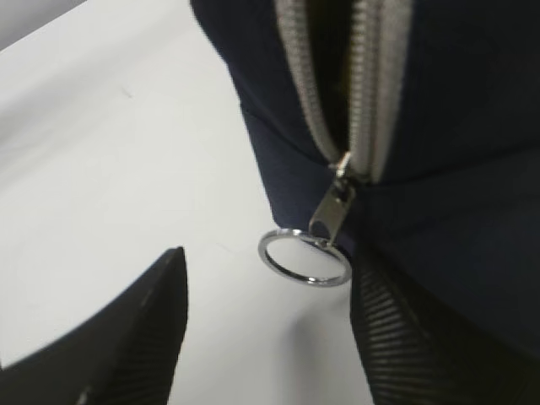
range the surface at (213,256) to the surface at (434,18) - 18 centimeters
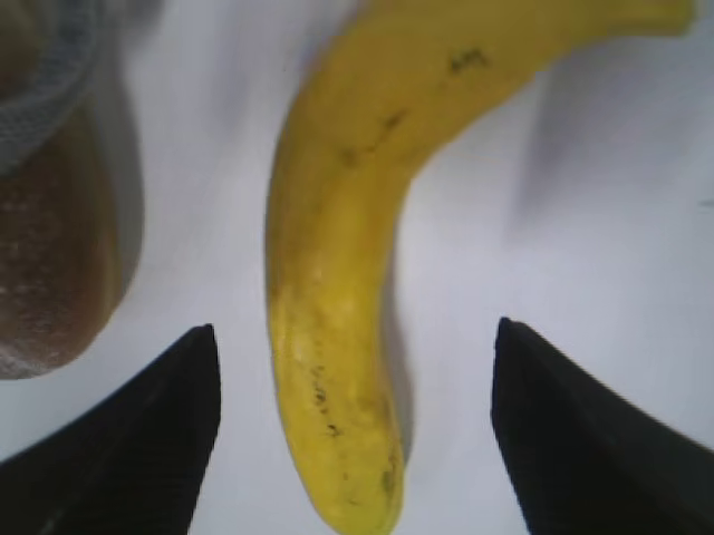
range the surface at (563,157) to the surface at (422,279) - 6 centimeters
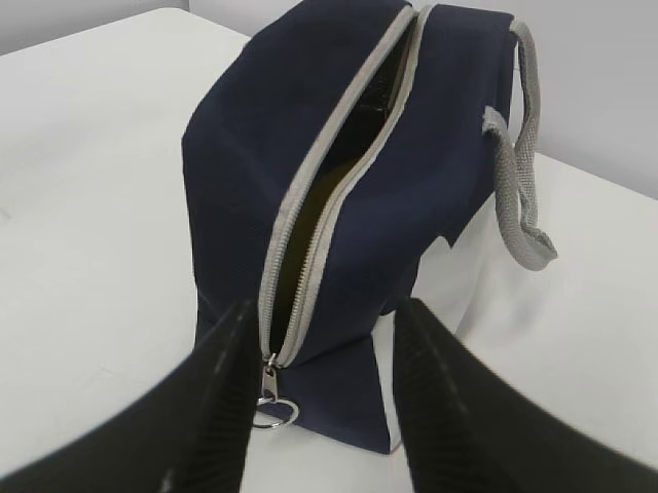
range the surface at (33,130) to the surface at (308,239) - 49 centimeters
